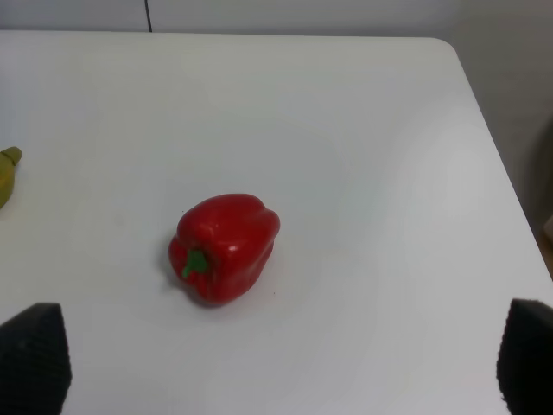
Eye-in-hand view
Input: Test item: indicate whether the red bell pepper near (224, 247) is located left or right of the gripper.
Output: I'd say left.
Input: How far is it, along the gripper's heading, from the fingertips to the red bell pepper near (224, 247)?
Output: About 23.4 centimetres, forward only.
